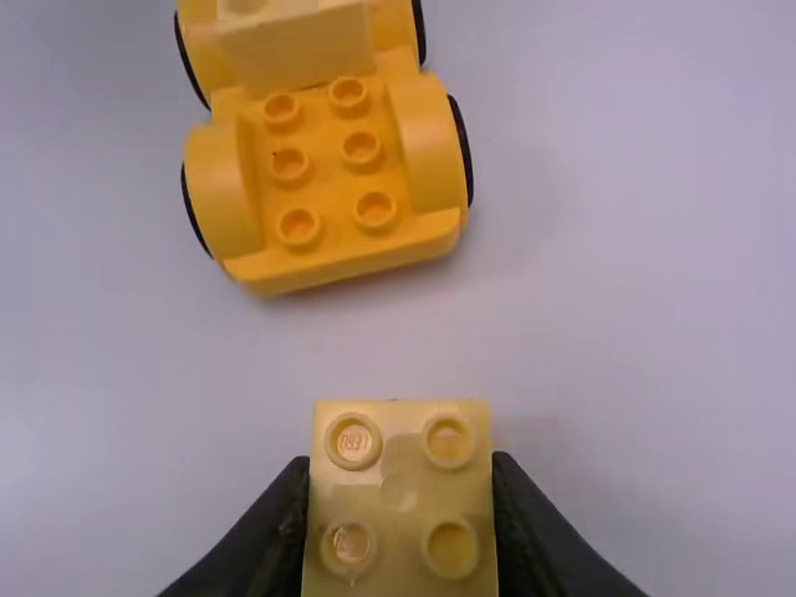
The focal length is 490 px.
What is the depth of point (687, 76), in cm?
13.3
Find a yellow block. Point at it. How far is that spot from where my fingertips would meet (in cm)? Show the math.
Where the fingertips would meet: at (403, 483), depth: about 9.5 cm
Yellow block: at (402, 521), depth: about 8.1 cm
Forward = object depth - fingertip depth = 8.1 - 9.5 = -1.4 cm
Right of the fingertips: about 0.0 cm
Down from the fingertips: about 0.1 cm
Straight-line distance = sqrt(forward^2 + right^2 + down^2) = sqrt((-1.4)^2 + 0.0^2 + 0.1^2) = 1.4 cm
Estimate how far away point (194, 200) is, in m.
0.10
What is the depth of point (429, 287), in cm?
11.8
